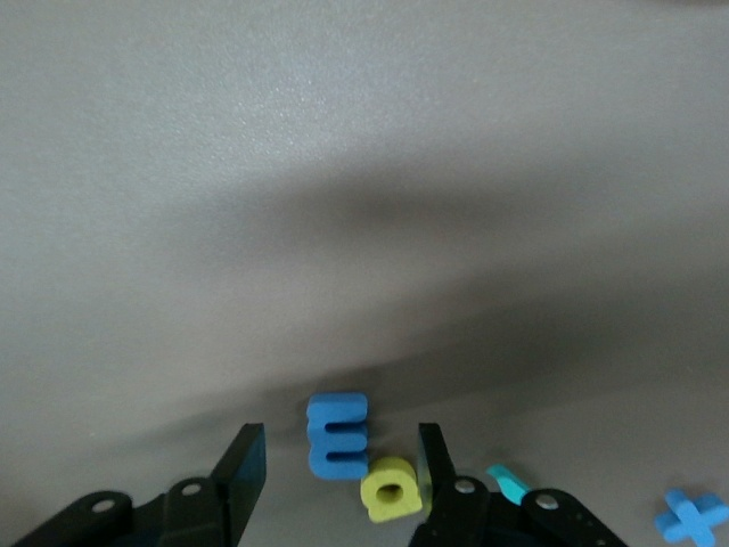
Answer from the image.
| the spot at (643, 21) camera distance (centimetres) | 14.7 |
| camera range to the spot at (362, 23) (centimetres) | 14.5 |
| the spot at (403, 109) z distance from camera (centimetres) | 15.3 |
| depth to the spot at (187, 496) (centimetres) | 11.1 |
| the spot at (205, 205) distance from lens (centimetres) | 16.0 |
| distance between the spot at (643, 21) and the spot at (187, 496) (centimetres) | 20.1 |
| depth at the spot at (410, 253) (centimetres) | 16.6 |
